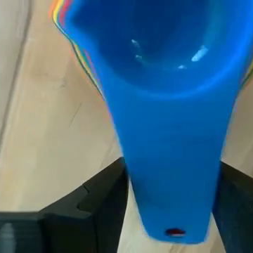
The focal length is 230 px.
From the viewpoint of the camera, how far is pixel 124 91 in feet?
0.239

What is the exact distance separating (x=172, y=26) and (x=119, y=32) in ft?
0.055

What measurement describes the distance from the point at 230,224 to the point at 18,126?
151mm

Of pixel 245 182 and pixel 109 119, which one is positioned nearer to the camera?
pixel 245 182

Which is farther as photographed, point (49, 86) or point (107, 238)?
point (49, 86)

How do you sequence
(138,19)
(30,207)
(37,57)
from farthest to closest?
(30,207), (37,57), (138,19)

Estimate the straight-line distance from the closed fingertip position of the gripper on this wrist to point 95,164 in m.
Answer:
0.074

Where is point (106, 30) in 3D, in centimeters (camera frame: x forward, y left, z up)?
(7.2, 0.6, 3.0)

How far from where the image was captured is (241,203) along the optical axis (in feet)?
0.227

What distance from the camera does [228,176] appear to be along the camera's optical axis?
0.080 meters

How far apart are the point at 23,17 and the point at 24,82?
0.135 feet

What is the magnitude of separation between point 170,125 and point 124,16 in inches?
1.47

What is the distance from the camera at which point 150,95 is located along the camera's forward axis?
72 millimetres

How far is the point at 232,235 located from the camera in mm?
75

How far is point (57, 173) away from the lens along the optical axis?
174 millimetres

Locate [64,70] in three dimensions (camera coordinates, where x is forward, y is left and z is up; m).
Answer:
(0.155, 0.040, 0.037)

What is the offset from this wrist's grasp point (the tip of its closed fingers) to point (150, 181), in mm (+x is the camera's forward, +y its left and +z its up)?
(-19, 12, -2)

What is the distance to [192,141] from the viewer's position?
76mm

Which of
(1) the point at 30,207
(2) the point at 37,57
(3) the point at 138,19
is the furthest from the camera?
(1) the point at 30,207

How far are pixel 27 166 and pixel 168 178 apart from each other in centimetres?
12.7

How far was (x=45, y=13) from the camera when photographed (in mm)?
148

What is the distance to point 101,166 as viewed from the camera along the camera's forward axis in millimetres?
167

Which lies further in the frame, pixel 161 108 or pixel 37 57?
pixel 37 57

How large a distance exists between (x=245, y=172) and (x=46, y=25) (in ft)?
0.538

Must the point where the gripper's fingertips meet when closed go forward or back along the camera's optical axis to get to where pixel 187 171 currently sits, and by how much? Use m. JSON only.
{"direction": "back", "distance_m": 0.025}

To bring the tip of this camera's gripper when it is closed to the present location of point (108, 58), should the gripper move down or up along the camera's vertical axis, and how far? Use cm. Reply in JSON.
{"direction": "up", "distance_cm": 4.1}

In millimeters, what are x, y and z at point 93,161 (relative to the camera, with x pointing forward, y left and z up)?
(167, 23, -26)
